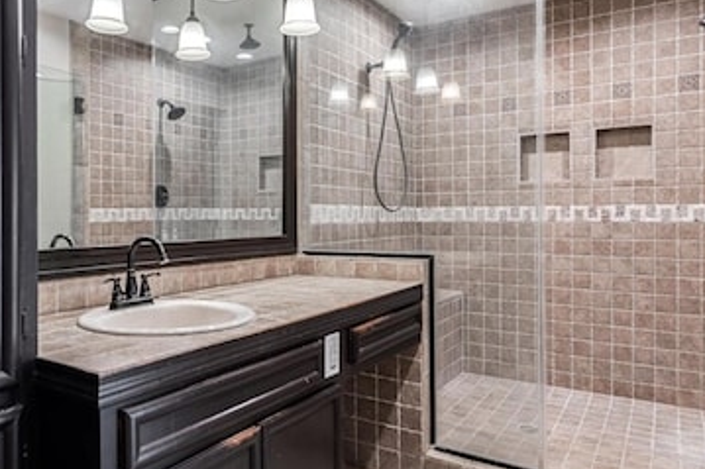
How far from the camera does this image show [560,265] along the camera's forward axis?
3.82 metres

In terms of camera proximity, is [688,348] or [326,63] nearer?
[326,63]

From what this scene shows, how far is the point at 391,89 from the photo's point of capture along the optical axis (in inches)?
119

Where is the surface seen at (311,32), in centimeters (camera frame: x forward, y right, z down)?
(228, -19, -86)

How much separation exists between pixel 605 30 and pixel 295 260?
2473 millimetres

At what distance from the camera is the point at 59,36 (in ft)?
5.02

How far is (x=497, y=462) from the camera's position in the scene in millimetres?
2476

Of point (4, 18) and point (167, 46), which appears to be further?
point (167, 46)

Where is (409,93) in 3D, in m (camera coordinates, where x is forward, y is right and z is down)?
(3.00, 0.28, -0.76)

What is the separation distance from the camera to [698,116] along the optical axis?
349 centimetres

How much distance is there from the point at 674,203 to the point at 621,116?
1.94 feet

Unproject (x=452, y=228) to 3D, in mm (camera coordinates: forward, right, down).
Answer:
(2830, 463, -35)

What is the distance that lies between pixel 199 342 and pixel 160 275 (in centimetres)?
82

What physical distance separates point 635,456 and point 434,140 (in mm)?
1718

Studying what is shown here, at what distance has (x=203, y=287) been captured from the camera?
213cm

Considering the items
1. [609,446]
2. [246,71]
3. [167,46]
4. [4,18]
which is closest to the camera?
[4,18]

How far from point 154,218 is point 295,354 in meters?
0.84

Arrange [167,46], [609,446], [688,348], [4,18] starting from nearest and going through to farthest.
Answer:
1. [4,18]
2. [167,46]
3. [609,446]
4. [688,348]

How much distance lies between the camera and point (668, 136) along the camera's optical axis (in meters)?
3.56

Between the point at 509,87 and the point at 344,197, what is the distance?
0.94m

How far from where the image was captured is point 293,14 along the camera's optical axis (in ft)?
7.35

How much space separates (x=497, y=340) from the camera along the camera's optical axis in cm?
276

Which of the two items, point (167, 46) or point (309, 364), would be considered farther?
point (167, 46)
